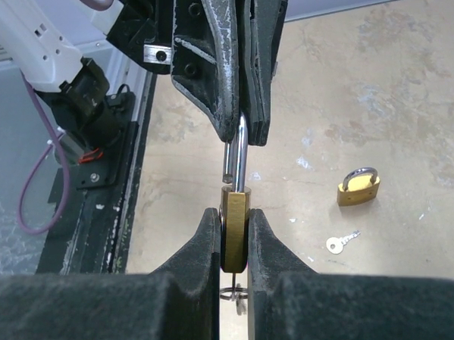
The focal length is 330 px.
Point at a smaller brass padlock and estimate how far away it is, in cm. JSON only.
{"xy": [358, 187], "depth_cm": 38.2}
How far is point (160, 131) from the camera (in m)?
0.555
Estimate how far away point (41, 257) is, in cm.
46.8
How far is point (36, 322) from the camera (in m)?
0.032
